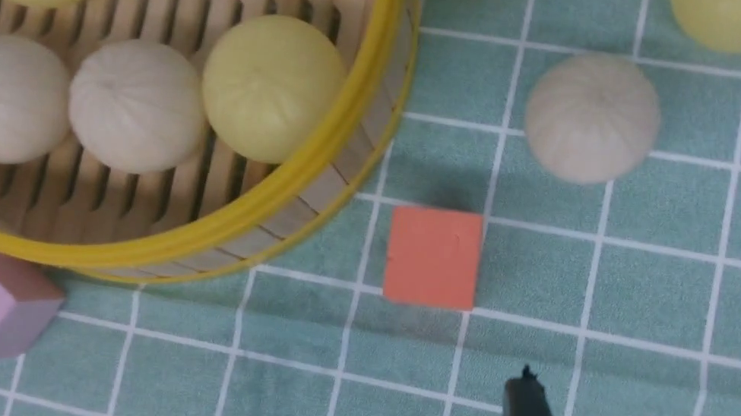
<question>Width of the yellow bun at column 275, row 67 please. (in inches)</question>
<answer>1.9</answer>
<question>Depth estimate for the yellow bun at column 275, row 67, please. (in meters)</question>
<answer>0.245</answer>
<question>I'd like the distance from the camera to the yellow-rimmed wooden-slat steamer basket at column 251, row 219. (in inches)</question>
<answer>9.6</answer>
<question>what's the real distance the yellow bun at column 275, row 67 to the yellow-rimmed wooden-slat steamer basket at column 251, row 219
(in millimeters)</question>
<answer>55</answer>
